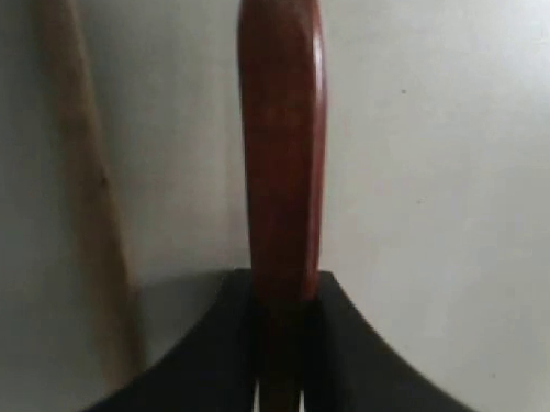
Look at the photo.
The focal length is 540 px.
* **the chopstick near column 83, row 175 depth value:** 0.095 metres
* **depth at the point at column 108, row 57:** 0.089 metres
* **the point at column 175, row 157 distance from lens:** 0.103 metres
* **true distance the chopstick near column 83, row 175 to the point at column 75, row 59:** 0.020 metres
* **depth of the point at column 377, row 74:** 0.123 metres
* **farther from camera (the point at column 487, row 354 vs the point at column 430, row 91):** The point at column 487, row 354
